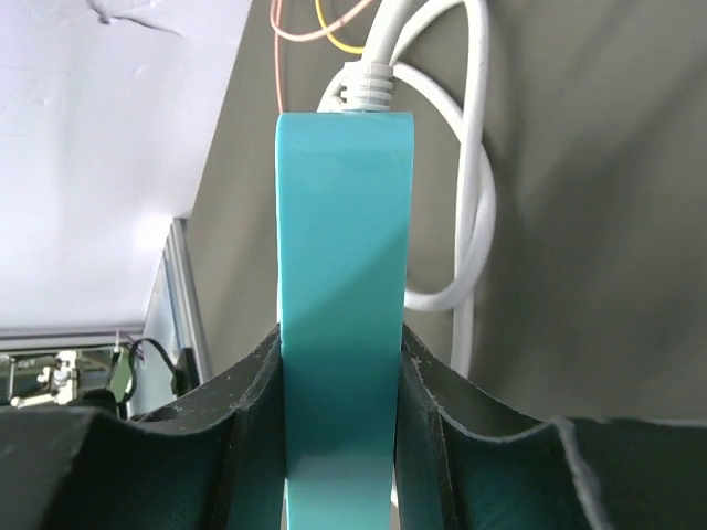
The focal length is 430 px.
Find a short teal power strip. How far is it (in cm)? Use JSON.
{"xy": [345, 165], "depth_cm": 9.3}
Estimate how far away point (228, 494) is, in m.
0.06
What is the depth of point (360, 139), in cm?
9.3
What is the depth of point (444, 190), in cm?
18.2
